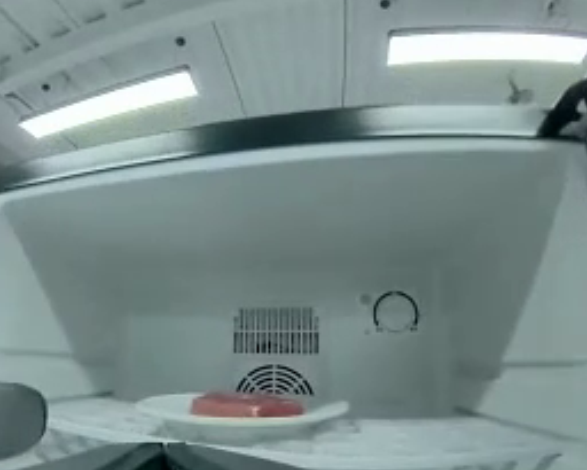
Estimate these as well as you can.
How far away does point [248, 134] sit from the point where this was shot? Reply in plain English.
0.192 meters, roughly.

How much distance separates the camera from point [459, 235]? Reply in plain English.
Roughly 0.268 meters from the viewpoint.

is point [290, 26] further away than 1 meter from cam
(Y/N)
Y

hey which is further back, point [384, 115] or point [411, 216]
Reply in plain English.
It's point [411, 216].

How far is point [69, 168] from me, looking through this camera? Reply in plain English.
Maybe 0.190 meters.

